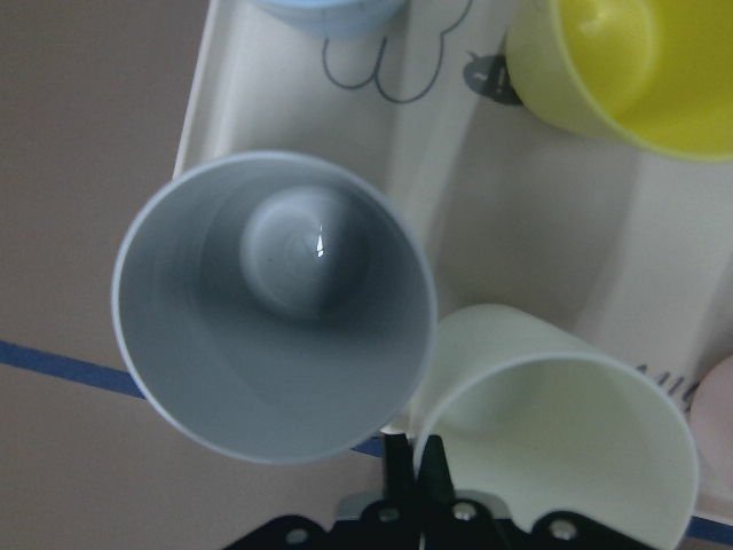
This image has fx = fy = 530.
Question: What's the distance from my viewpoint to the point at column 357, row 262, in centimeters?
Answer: 20.1 centimetres

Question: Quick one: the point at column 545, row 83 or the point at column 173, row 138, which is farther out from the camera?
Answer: the point at column 173, row 138

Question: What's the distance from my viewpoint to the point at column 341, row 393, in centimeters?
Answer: 15.1 centimetres

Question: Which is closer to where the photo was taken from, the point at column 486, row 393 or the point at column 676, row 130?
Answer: the point at column 676, row 130

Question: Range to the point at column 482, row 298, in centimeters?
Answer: 20.8 centimetres

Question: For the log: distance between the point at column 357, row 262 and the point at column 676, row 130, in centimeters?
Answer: 11.0 centimetres

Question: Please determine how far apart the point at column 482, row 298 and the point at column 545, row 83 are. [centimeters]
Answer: 9.2 centimetres

